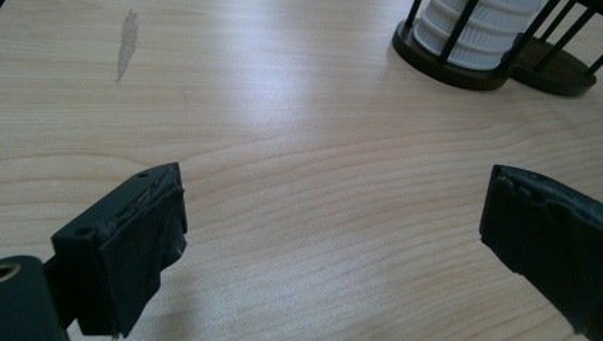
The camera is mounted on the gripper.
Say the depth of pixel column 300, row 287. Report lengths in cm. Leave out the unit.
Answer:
11.7
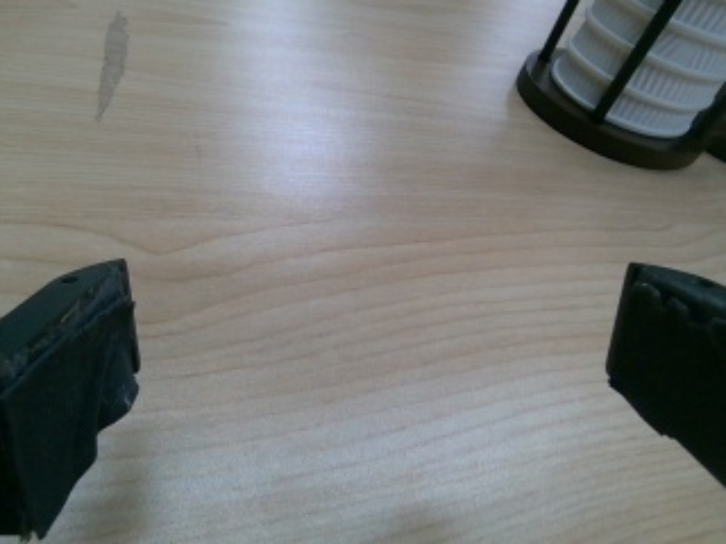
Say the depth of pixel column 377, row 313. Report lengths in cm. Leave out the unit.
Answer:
15.1
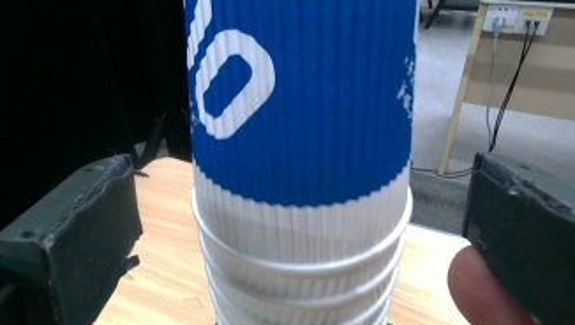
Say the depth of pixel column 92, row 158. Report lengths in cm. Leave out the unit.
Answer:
119.8
